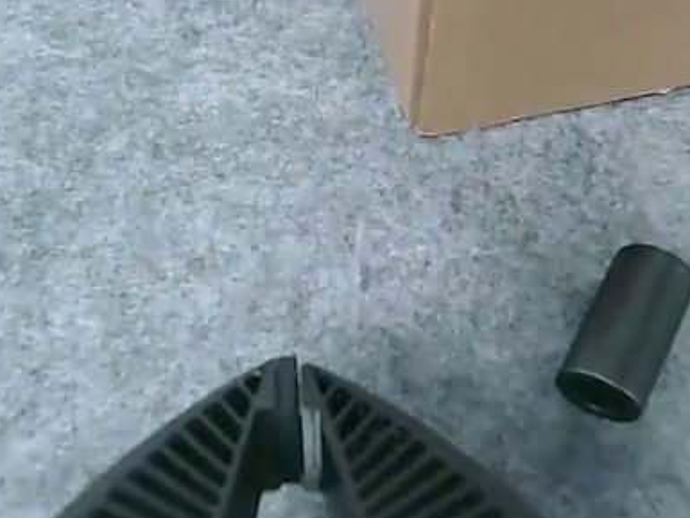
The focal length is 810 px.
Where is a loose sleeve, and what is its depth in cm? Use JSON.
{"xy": [626, 336], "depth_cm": 16.2}
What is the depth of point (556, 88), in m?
0.198
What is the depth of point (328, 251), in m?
0.188
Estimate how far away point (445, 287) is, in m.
0.184
